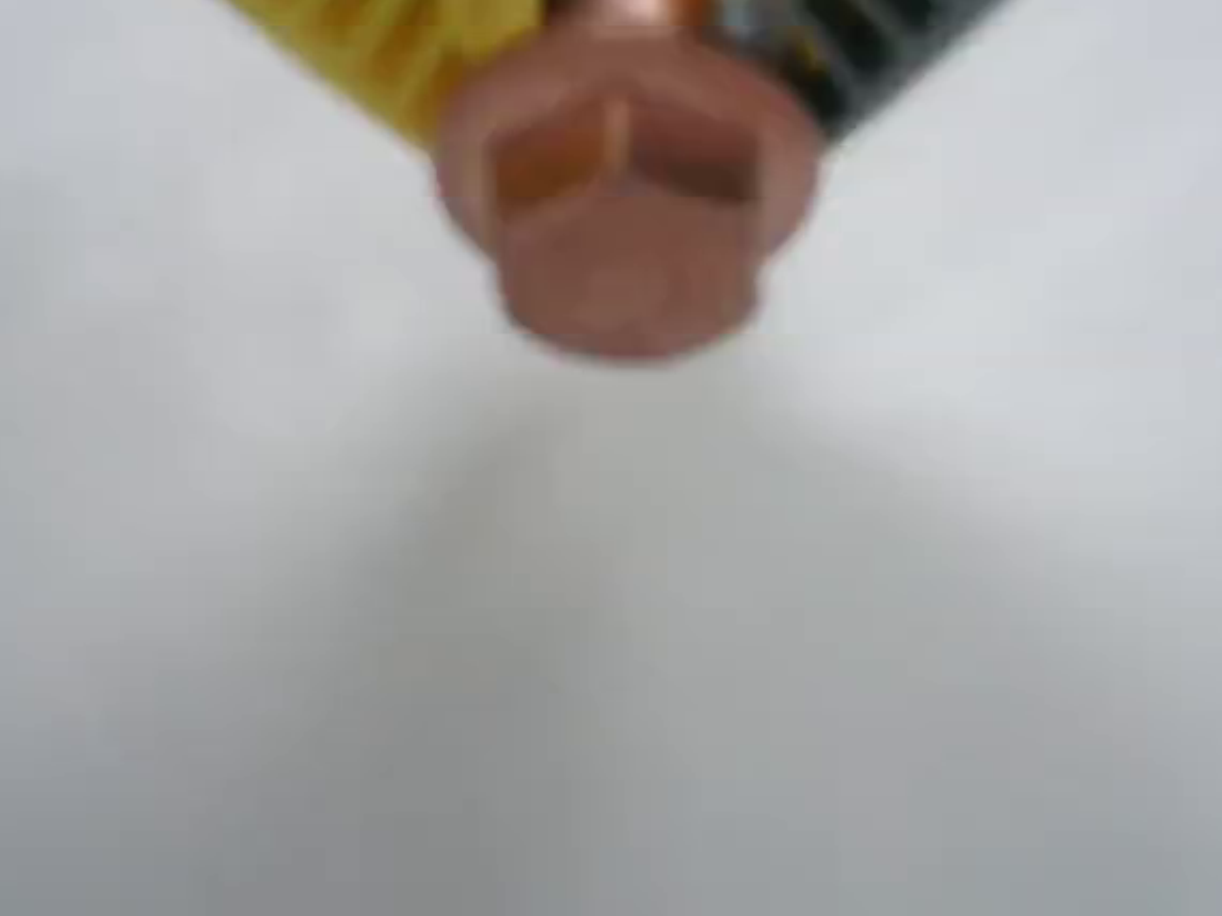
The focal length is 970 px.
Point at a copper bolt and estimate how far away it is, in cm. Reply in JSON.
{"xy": [623, 210], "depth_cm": 6.5}
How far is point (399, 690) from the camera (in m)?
0.177
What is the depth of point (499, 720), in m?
0.177
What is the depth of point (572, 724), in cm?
17.6
